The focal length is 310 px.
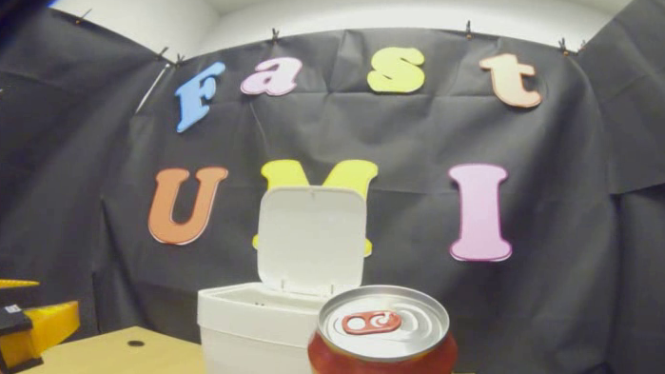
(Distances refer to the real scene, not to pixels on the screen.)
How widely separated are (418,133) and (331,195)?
1.615ft

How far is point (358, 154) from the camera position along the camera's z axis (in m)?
0.908

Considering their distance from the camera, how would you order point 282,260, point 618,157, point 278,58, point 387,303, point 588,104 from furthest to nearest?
point 278,58
point 588,104
point 618,157
point 282,260
point 387,303

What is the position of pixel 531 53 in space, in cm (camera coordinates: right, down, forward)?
(68.5, -63.7, 86.2)

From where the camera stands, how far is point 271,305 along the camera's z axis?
478 millimetres

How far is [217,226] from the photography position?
2.999 ft

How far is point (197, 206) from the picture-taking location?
95.5cm

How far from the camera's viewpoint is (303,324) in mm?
292

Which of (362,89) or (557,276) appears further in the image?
(362,89)

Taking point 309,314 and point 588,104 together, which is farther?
point 588,104

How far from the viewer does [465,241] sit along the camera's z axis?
0.717 metres

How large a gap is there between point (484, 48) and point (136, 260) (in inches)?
60.76

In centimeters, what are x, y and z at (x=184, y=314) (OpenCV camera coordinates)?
(-51.0, 42.8, 82.6)

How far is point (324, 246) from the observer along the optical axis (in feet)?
1.666

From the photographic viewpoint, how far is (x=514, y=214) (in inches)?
27.49

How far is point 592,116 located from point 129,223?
5.486ft

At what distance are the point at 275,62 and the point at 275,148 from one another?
1.564ft

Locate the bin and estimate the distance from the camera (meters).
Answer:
[260, 344], 0.296 meters
